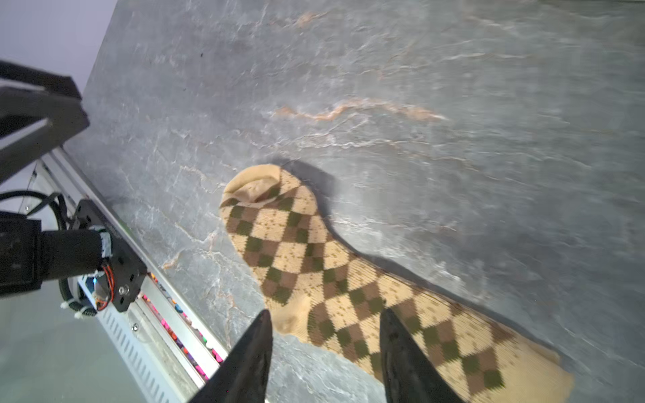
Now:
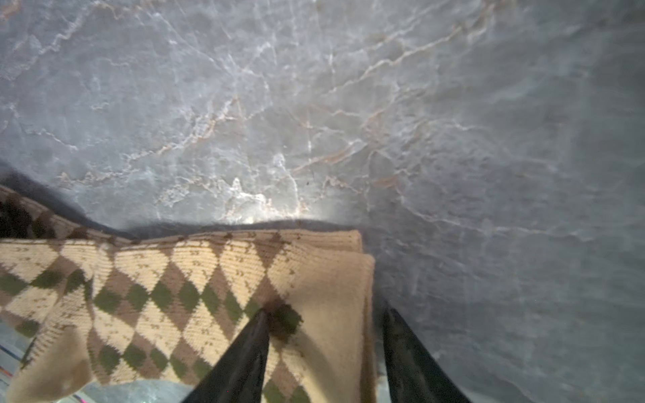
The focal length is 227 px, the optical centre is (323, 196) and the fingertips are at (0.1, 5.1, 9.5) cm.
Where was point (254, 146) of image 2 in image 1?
[463, 249]
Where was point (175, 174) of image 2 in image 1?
[398, 242]
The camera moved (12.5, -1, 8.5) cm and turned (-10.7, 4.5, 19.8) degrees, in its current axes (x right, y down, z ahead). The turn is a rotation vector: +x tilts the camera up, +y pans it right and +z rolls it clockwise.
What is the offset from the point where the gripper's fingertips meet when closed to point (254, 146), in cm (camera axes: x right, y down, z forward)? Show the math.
Match in image 1: (463, 249)
Lens distortion: small
Corrected for the turn = (463, 249) rotated by (10.7, -4.5, -19.8) degrees = (441, 161)
Disparity in x = 441 − 254 = 187 px
Pixels from centre = 441 − 323 = 118 px
Depth = (focal length × move right − pixels from centre × move ahead) / disparity = (227 × 12.5 − 118 × 8.5) / 187 = (2837.5 − 1003) / 187 = 1834.5 / 187 = 9.8 cm
Right of the camera ≈ -3.0 cm
Down from the camera ≈ -2.0 cm
From the fingertips = (right, down, depth) − fingertips = (-3.0, -2.0, 9.8) − (0.1, 5.1, 9.5) = (-3.1, -7.1, 0.3) cm
Would closing now pinch that exact spot? no
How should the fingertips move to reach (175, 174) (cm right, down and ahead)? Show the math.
Match in image 1: (398, 242)
Lens distortion: small
Corrected for the turn = (398, 242) rotated by (10.7, -4.5, -19.8) degrees = (382, 175)
Disparity in x = 382 − 175 = 207 px
Pixels from centre = 382 − 323 = 59 px
Depth = (focal length × move right − pixels from centre × move ahead) / disparity = (227 × 12.5 − 59 × 8.5) / 207 = (2837.5 − 501.5) / 207 = 2336 / 207 = 11.3 cm
Right of the camera = (x − centre x) × depth / focal length = (175 − 323) × 11.3 / 227 = -7.4 cm
Down from the camera = (y − centre y) × depth / focal length = (174 − 196) × 11.3 / 227 = -1.1 cm
From the fingertips = (right, down, depth) − fingertips = (-7.4, -1.1, 11.3) − (0.1, 5.1, 9.5) = (-7.5, -6.2, 1.8) cm
Would closing now pinch that exact spot? no
